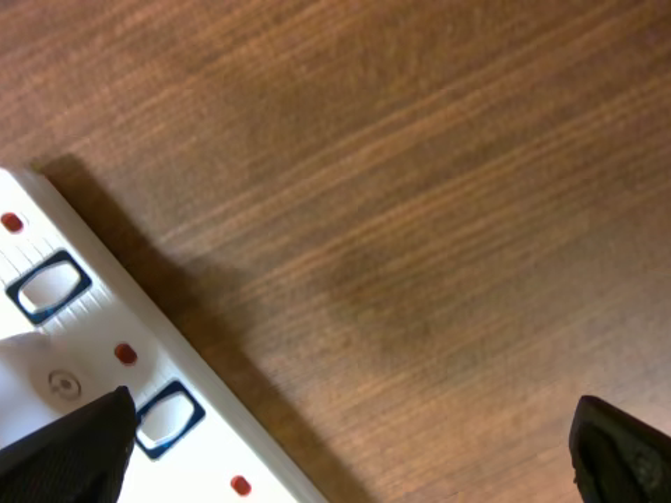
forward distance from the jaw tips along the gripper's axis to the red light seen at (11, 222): 5.5 centimeters
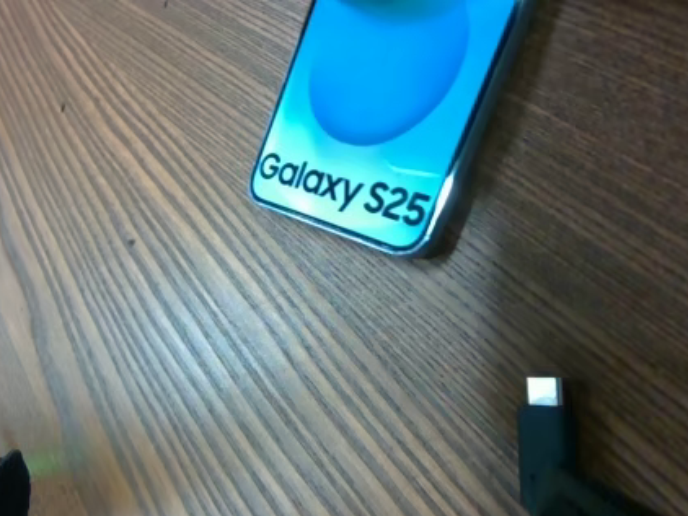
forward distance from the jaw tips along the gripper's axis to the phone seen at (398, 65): 8.7 centimeters
